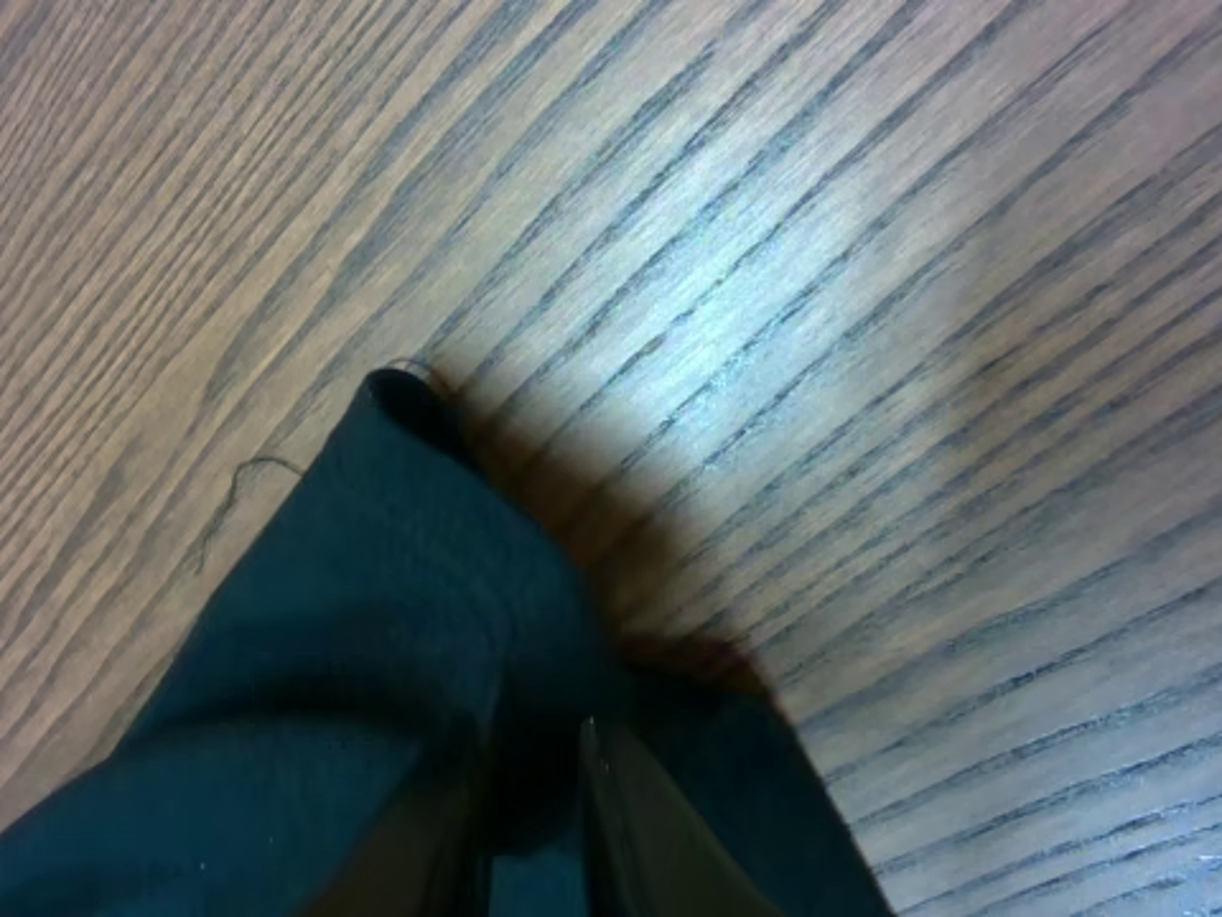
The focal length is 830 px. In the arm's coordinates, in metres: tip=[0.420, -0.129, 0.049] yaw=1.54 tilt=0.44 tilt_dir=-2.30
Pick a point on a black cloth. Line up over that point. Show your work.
Black cloth: at (365, 612)
Spot straight below the gripper: (643, 605)
Gap right in the image ≈ -0.053 m
Gap up in the image ≈ -0.006 m
Image right, in the arm's axes = (cos(yaw), sin(yaw)) = (cos(1.54), sin(1.54)) = (0.031, 1.000)
Image up, in the arm's axes = (-sin(yaw), cos(yaw)) = (-1.000, 0.031)
Move = gap right · image right + gap up · image up = -0.053 · (0.031, 1.000) + (-0.006) · (-1.000, 0.031) = (0.004, -0.053) m
Goal = tip + move = (0.420, -0.129) + (0.004, -0.053) = (0.424, -0.182) m
Length of the move = √(0.004² + (-0.053)²) = 0.053 m
Lined up before moving (within 0.02 m)? 0.053 ≥ 0.02, so no
